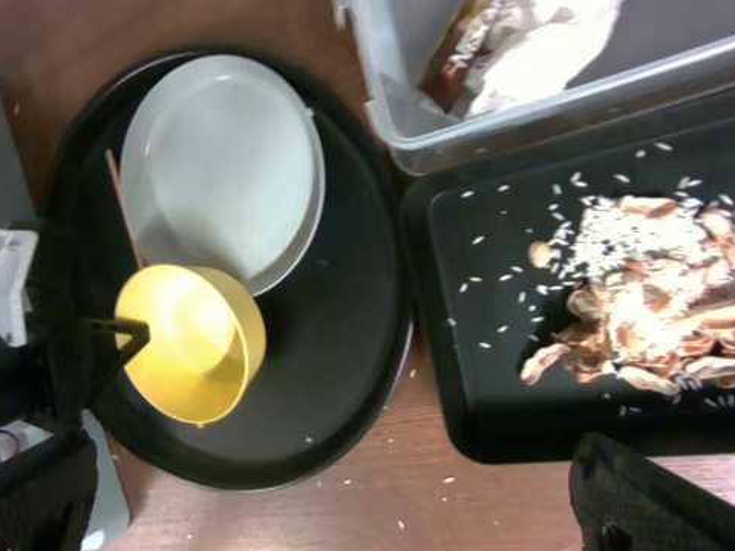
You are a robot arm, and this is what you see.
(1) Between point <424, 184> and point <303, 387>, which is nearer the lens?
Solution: Point <424, 184>
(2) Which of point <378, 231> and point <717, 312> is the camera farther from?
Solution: Point <378, 231>
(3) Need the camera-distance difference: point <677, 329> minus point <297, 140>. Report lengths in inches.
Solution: -2.7 in
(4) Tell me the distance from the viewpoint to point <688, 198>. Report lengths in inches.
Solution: 11.9 in
